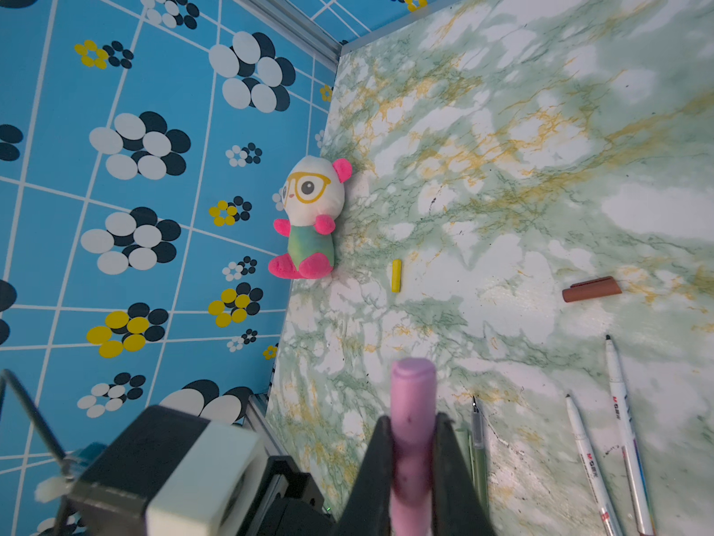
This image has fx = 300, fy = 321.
**What is the distance between the camera and the spot at pixel [680, 437] (cm)? Digits only.**
17.3

**Is the spot at pixel [562, 43] nearer the camera than the spot at pixel [615, 122], or is it the reverse?**
spot at pixel [615, 122]

**The spot at pixel [102, 459] is how far from the spot at pixel [693, 297] (cm)? Digits only.**
32.2

**Need to know how much deeper the spot at pixel [693, 297] is than the spot at pixel [102, 459]. Use cm. Digits only.**
6.0

**How far is the spot at pixel [87, 345] to the spot at pixel [314, 513] (cm)? Digits only.**
55.3

**Checking: how far is the spot at pixel [314, 513] from my camera right now (cm)? Digits only.**
16.0

**Are the camera and the spot at pixel [87, 345] less than 30 centimeters apart? Write 1 for yes and 0 for no.**
0

